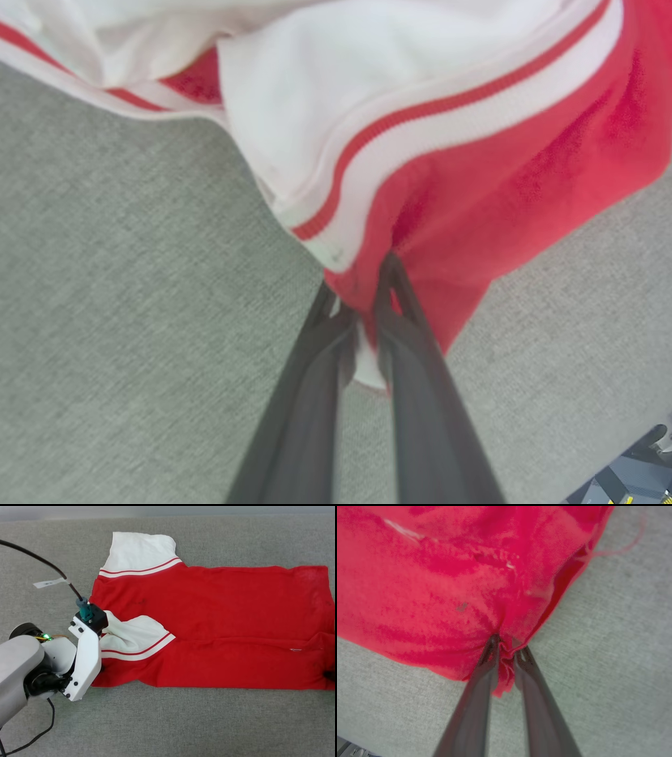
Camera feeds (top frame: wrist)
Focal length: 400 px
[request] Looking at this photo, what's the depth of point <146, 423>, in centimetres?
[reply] 13.8 centimetres
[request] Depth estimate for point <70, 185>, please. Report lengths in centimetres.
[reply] 11.6 centimetres
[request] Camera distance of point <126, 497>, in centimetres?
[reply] 14.7 centimetres
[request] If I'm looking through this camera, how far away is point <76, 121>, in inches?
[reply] 4.4 inches
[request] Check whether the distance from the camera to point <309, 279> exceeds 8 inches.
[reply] no
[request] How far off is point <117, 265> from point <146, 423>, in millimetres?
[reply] 55 millimetres
